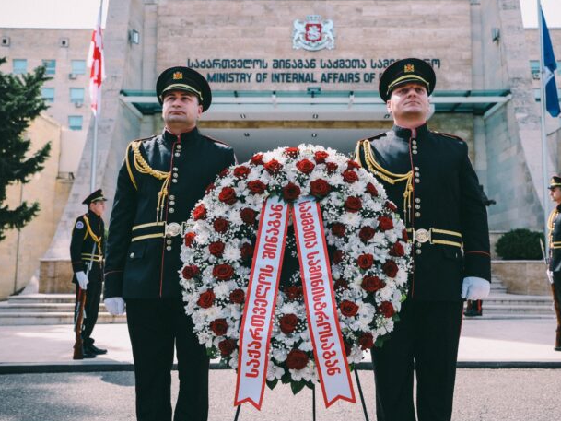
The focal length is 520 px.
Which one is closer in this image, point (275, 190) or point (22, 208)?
point (275, 190)

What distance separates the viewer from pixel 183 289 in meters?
3.05

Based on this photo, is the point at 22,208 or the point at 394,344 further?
the point at 22,208

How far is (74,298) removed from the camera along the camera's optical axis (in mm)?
12897

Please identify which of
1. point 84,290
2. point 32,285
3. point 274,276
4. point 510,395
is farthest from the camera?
point 32,285

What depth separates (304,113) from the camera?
19.6 m

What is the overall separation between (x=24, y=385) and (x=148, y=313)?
357cm

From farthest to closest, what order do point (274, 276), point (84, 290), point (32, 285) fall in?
point (32, 285)
point (84, 290)
point (274, 276)

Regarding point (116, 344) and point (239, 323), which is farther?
point (116, 344)

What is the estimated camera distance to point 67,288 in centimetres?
1451

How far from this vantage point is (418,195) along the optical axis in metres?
3.07

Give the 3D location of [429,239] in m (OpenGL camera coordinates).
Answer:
(0.87, -0.17, -3.02)

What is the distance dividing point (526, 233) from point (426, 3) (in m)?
11.2

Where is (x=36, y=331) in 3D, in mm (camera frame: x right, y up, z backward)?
(-4818, -2384, -10561)

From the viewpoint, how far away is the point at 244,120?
20.6 meters

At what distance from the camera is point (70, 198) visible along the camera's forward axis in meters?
17.5

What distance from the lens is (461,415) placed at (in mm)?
4351

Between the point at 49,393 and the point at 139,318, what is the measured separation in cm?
295

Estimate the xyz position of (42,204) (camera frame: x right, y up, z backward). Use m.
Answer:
(-10.39, 0.25, -23.34)

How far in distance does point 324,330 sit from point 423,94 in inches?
62.1

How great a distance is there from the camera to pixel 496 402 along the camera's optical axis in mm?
4768

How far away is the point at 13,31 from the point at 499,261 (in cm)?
4225

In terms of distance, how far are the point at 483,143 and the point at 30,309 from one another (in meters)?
17.0
